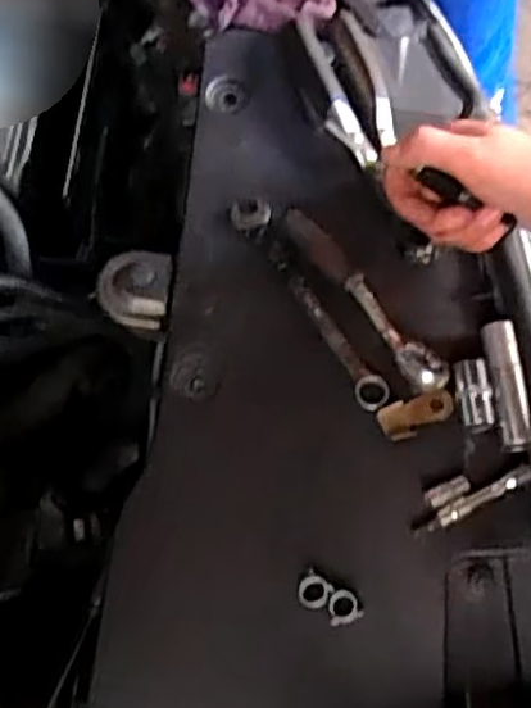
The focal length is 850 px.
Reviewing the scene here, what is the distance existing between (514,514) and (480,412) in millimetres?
62

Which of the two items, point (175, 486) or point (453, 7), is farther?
point (453, 7)

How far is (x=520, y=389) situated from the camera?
48.0 centimetres

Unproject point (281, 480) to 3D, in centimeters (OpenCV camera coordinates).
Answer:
(1.1, 7.4, 49.6)

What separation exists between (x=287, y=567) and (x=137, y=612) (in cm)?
8.6

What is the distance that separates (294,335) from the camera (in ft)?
1.72

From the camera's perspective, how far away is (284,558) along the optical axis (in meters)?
0.47

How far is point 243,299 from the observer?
0.54m

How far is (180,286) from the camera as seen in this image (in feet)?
1.78

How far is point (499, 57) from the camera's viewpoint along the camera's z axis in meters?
0.91

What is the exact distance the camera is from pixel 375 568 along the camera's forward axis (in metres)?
0.47

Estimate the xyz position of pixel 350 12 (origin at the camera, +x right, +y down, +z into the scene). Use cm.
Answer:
(6.4, -24.9, 61.5)

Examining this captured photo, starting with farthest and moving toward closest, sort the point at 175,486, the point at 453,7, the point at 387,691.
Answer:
1. the point at 453,7
2. the point at 175,486
3. the point at 387,691

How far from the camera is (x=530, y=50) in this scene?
5.201 feet

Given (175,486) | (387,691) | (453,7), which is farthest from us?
(453,7)

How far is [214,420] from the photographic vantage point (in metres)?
0.52

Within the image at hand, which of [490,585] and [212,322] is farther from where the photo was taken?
[212,322]

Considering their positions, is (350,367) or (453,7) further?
(453,7)

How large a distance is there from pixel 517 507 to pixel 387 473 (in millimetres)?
77

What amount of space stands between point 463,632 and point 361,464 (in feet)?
0.36

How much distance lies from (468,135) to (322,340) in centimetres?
14.8

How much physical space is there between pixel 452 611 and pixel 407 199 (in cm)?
23.8

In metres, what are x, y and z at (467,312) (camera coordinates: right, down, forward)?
(0.128, -0.026, 0.522)
